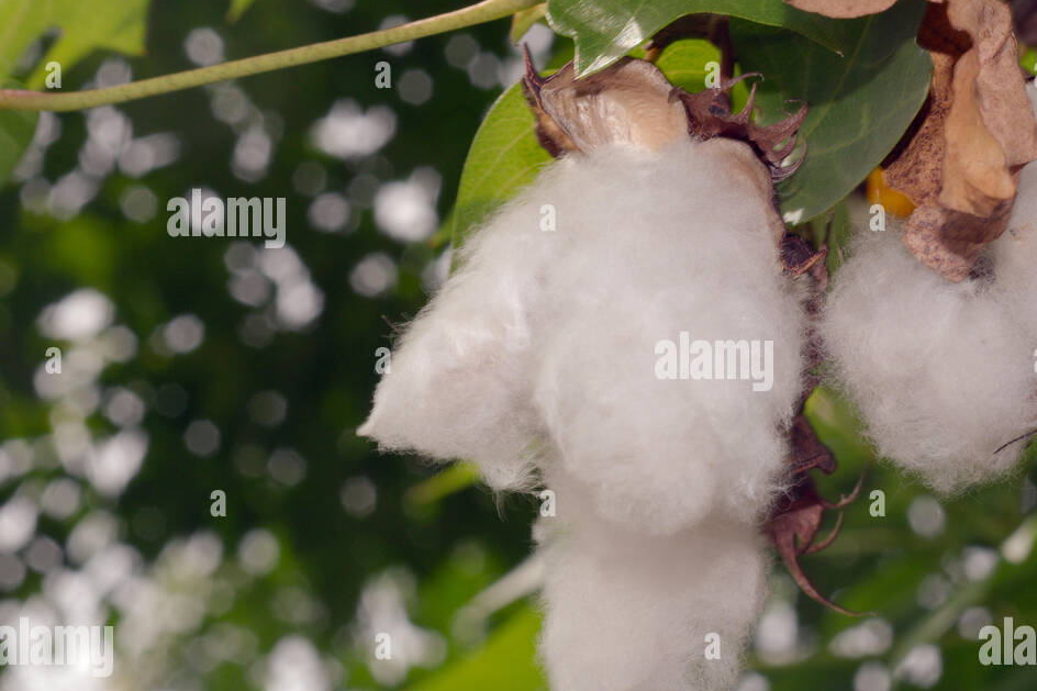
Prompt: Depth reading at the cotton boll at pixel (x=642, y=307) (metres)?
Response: 0.252m.

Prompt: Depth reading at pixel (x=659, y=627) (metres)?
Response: 0.287m.

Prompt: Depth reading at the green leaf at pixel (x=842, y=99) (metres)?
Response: 0.277m.

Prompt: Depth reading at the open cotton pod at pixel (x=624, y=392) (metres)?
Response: 0.247m.

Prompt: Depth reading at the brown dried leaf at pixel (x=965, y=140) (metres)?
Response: 0.256m.

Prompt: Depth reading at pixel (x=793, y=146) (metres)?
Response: 0.275m.

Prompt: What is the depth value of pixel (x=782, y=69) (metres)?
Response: 0.287m.

